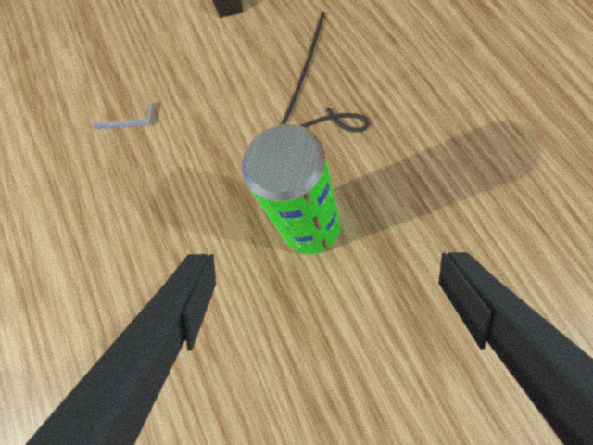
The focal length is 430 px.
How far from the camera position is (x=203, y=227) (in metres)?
0.406

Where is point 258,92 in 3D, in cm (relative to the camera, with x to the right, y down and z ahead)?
(-4.0, -13.5, 44.6)

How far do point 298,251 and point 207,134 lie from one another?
0.162m

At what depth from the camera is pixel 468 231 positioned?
363 mm

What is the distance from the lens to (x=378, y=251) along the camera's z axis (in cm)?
37.1

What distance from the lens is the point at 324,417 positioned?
0.335 meters

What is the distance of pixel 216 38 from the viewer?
1.574ft

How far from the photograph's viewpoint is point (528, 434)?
0.309 metres

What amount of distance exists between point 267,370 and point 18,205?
1.036 ft

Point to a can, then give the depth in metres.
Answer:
(294, 186), 0.256 metres

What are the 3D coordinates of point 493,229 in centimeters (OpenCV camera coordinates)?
(16.5, 0.6, 36.0)

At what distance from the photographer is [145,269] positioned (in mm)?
402

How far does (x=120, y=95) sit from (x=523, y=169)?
41.5cm

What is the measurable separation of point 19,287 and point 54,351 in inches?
3.06

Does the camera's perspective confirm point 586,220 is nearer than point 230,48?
Yes

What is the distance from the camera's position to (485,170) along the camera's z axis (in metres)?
0.378

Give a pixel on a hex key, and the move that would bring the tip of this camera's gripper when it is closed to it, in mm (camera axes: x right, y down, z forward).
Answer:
(129, 122), offset (-187, -121, 300)

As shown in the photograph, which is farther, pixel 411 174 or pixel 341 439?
pixel 411 174

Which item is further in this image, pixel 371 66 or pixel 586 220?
pixel 371 66
